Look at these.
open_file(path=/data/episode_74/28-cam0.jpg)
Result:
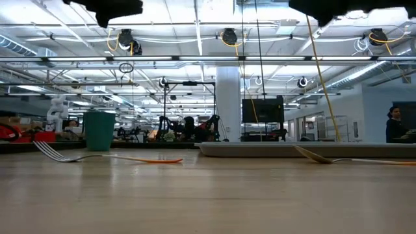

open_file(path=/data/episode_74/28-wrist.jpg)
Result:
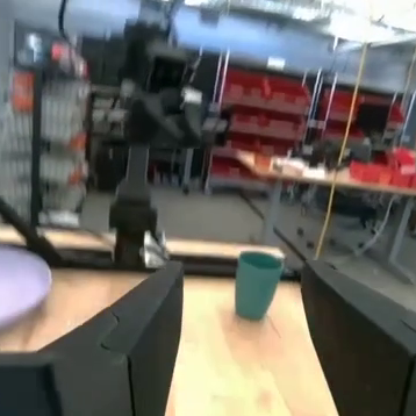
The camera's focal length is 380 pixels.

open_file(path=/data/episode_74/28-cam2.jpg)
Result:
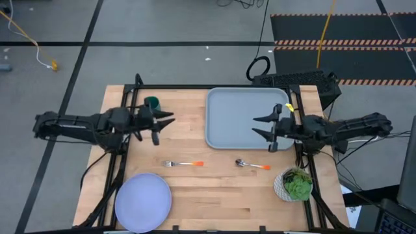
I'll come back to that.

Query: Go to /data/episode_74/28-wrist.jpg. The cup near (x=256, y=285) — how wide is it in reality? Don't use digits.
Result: Seven centimetres.
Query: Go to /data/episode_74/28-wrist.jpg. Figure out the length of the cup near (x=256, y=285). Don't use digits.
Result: Twelve centimetres.
